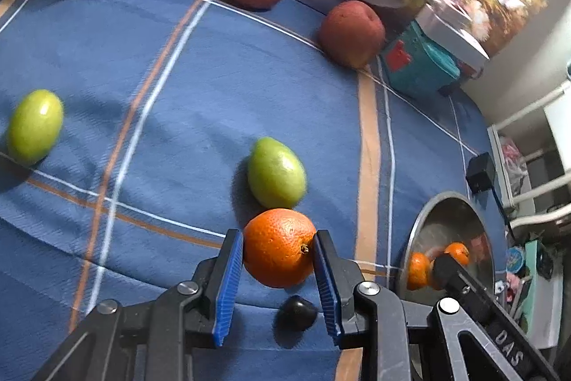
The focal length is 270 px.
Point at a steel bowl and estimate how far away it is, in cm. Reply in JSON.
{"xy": [447, 220], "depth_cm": 28.7}
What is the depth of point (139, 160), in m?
0.17
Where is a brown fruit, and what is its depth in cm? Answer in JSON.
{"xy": [352, 34], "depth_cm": 25.7}
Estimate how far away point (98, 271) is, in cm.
13.4
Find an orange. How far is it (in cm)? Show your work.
Location: (278, 237)
Opposite edges: (275, 287), (281, 208)
Size in the image = √((281 - 275)² + (287 - 208)²) = 79 px
True size ≈ 3.7 cm
Depth = focal length · true size / size in the image = 270 · 3.7 / 79 = 12.6 cm
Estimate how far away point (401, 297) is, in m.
0.19
